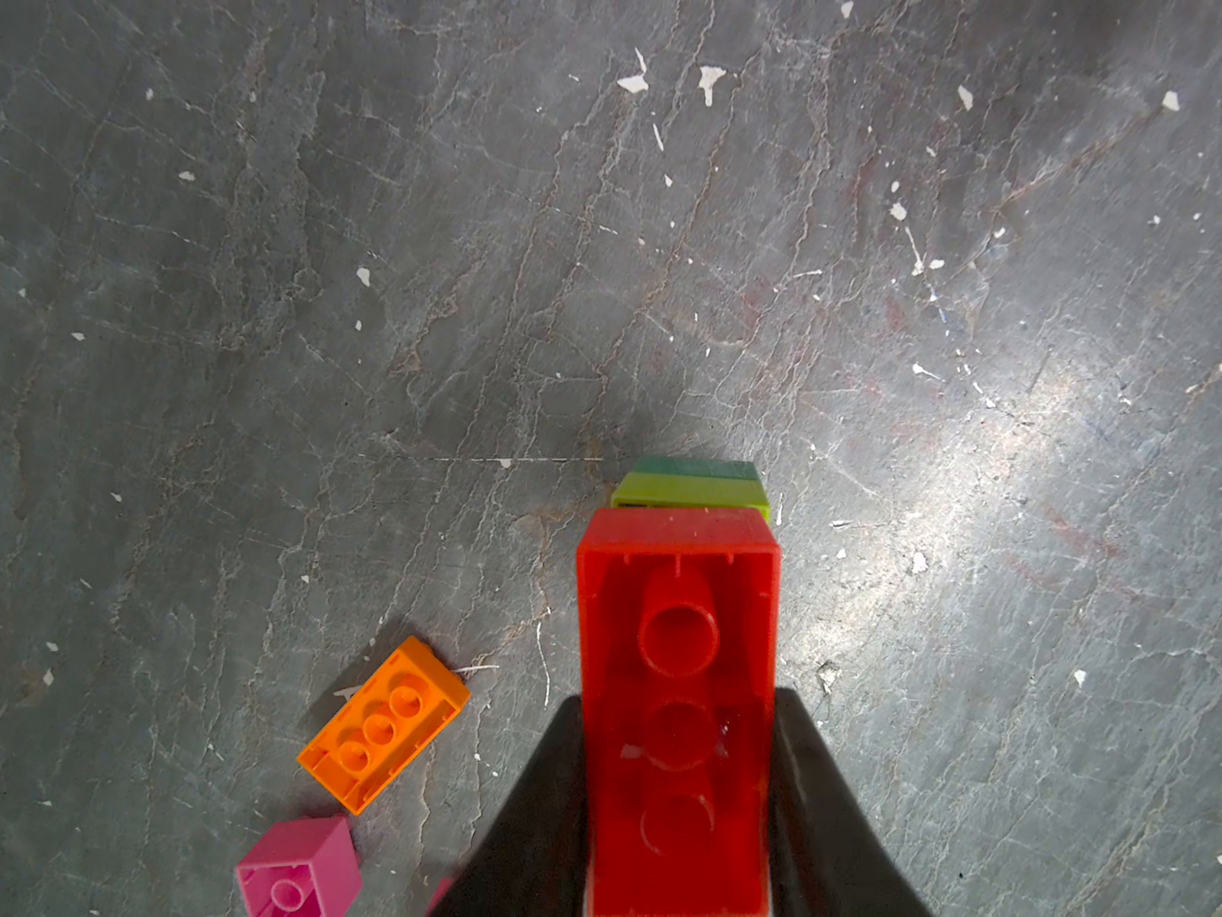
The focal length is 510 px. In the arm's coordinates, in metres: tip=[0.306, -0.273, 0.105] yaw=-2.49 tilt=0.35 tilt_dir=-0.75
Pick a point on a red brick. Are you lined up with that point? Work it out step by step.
Red brick: at (678, 636)
Spot straight below the gripper: (679, 729)
Error right in the image ≈ 0.001 m
Error up in the image ≈ 0.024 m
Image right, in the arm's axes = (cos(yaw), sin(yaw)) = (cos(-2.49), sin(-2.49)) = (-0.795, -0.606)
Image up, in the arm's axes = (-sin(yaw), cos(yaw)) = (0.606, -0.795)
Move = error right × image right + error up × image up = 0.001 × (-0.795, -0.606) + 0.024 × (0.606, -0.795) = (0.014, -0.020) m
Goal = tip + move = (0.306, -0.273) + (0.014, -0.020) = (0.320, -0.293) m
Length of the move = √(0.014² + (-0.020)²) = 0.024 m
Lined up (within 0.02 m)? 0.024 ≥ 0.02, so no
